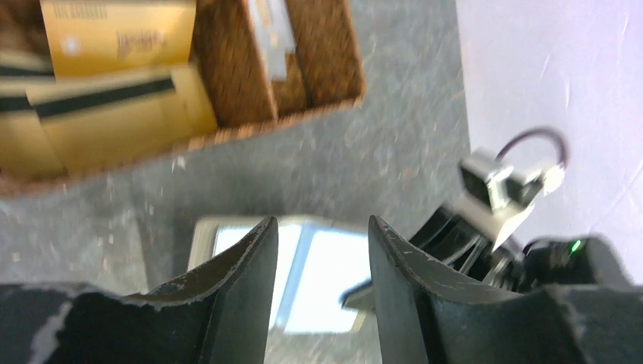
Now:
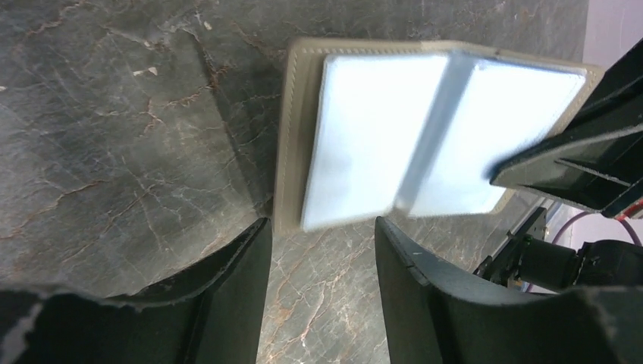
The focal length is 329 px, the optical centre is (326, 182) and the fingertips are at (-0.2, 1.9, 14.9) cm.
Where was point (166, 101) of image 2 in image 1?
[116, 259]
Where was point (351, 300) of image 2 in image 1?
out of view
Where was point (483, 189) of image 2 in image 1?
[339, 312]
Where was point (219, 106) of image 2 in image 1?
[151, 259]
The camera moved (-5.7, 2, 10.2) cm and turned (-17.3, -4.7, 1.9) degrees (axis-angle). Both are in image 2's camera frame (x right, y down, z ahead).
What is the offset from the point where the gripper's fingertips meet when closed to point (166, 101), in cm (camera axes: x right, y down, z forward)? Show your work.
Match in image 1: (116, 259)
Lens distortion: small
With the camera's turn undone = (116, 259) rotated by (17.3, 4.7, -1.9) degrees = (158, 163)
Shift in y = 163 - 101 = 62 px
Pixels from centre = 163 - 182 = -19 px
Depth = (focal length · move down - pixels from centre · move ahead) / shift = (329 · 2 - (-19) · 10.2) / 62 = (658 - (-193.8)) / 62 = 851.8 / 62 = 13.7 cm
Right of the camera = (x - centre x) · depth / focal length = (166 - 326) · 13.7 / 329 = -6.7 cm
Down from the camera = (y - centre y) · depth / focal length = (101 - 182) · 13.7 / 329 = -3.4 cm
From the fingertips = (right, down, depth) - fingertips = (-6.7, -3.4, 13.7) - (-0.2, 1.9, 14.9) = (-6.5, -5.3, -1.2) cm
Is that point where the fingertips would close? no
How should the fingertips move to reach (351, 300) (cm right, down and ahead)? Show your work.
Match in image 1: out of view, so can't triangulate
Depth ≈ 24.3 cm
Right of the camera = (x - centre x) · depth / focal length = (351 - 326) · 24.3 / 329 = 1.8 cm
Down from the camera = (y - centre y) · depth / focal length = (300 - 182) · 24.3 / 329 = 8.7 cm
From the fingertips = (right, down, depth) - fingertips = (1.8, 8.7, 24.3) - (-0.2, 1.9, 14.9) = (2.0, 6.8, 9.4) cm
Is that point where the fingertips would close? no
